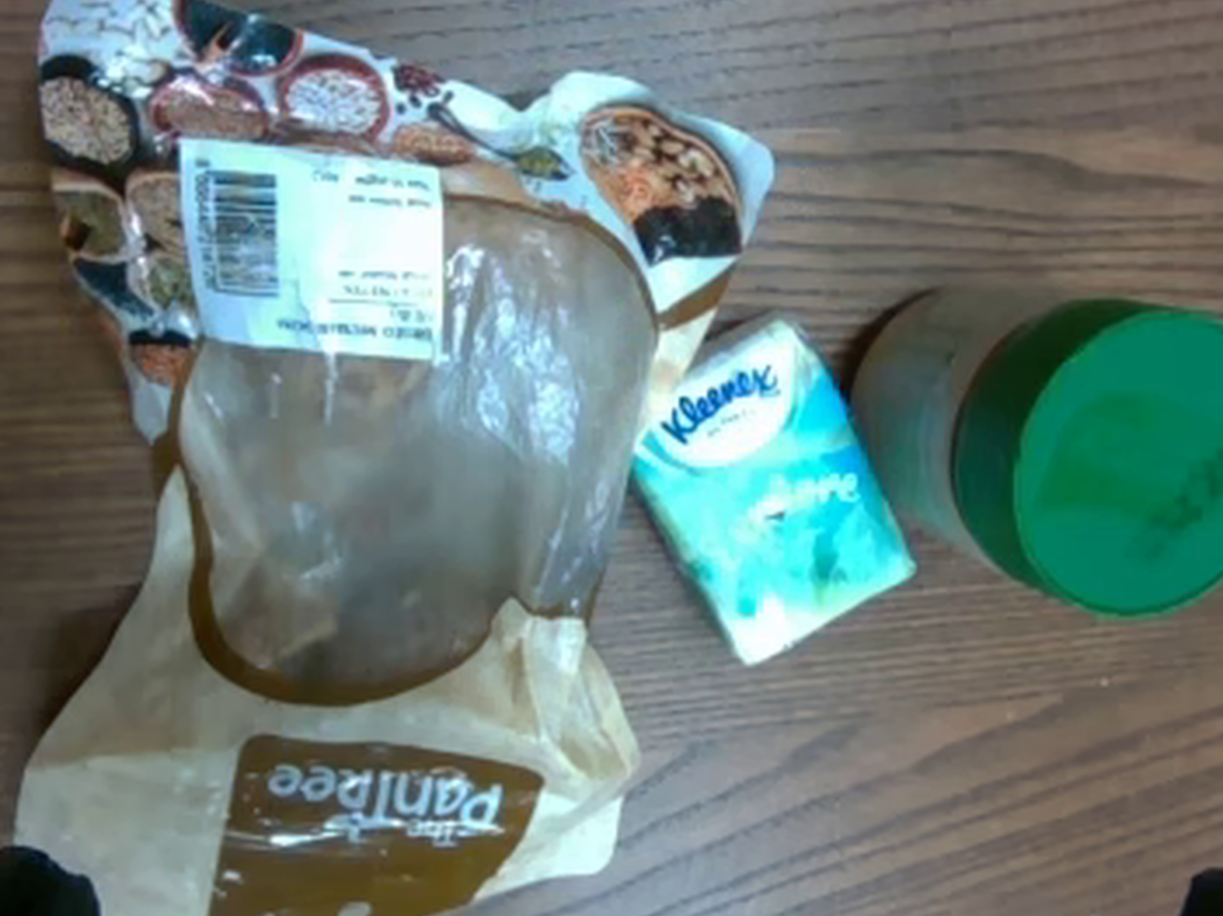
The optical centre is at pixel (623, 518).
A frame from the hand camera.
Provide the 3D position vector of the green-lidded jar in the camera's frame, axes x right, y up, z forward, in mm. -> (91, 19, 229)
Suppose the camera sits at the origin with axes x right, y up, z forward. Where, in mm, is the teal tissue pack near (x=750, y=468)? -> (31, 12, 275)
